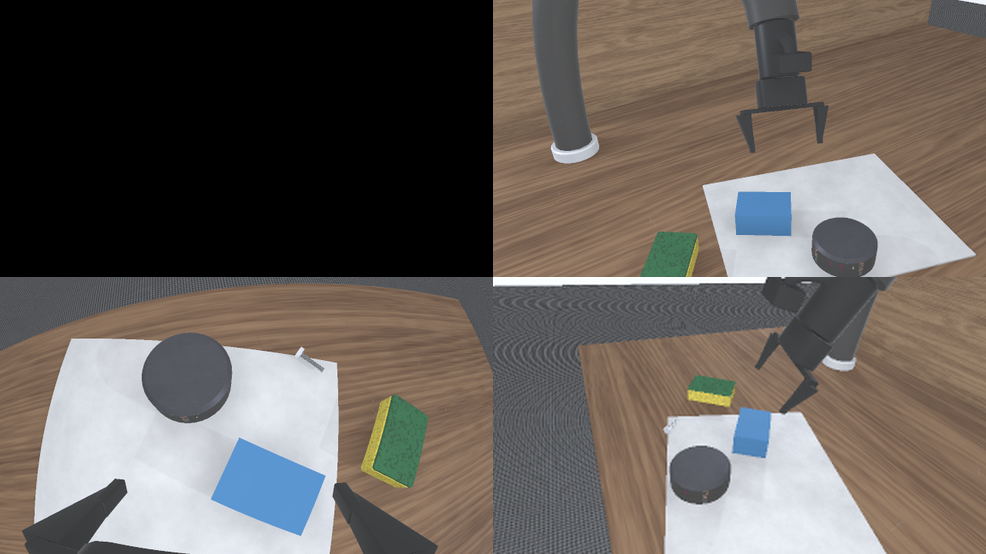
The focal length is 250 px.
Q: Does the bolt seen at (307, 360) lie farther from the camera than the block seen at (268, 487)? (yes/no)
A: yes
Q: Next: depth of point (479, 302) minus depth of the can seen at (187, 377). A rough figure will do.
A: 130 cm
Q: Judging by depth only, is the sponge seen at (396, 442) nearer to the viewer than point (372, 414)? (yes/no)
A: yes
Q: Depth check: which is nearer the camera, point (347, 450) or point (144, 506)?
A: point (144, 506)
